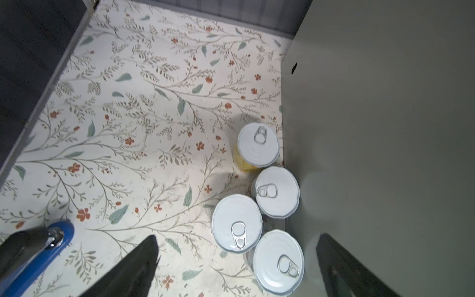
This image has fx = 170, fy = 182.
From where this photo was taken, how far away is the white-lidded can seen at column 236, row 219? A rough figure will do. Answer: About 9 in.
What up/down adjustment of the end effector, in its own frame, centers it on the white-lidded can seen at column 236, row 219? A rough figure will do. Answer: 4 in down.
